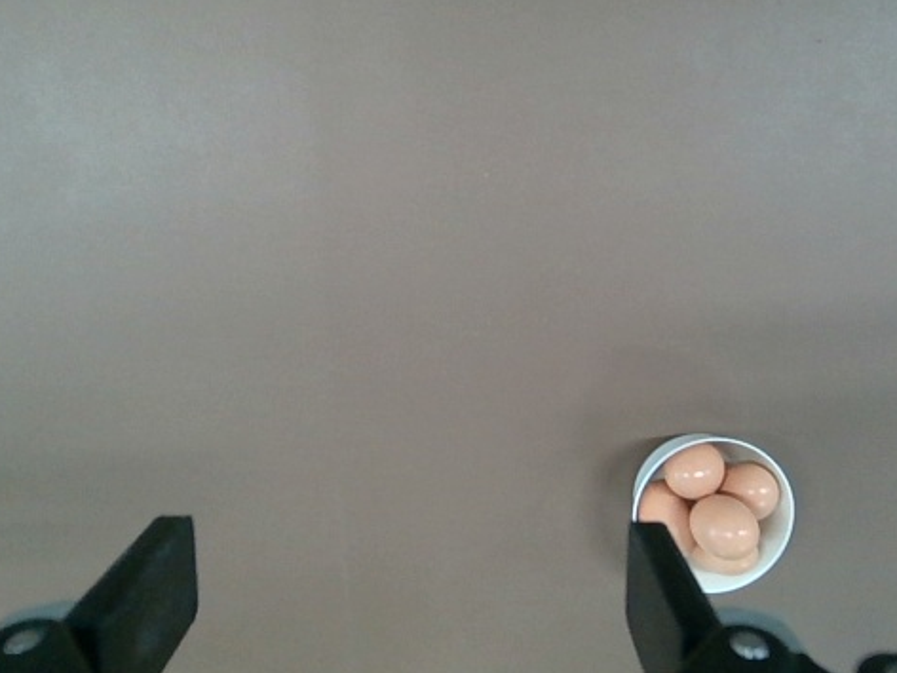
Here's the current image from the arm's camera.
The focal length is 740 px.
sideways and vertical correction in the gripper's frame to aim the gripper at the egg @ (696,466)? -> right 18.0 cm; down 12.4 cm
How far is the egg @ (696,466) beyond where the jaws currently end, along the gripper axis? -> about 35.1 cm
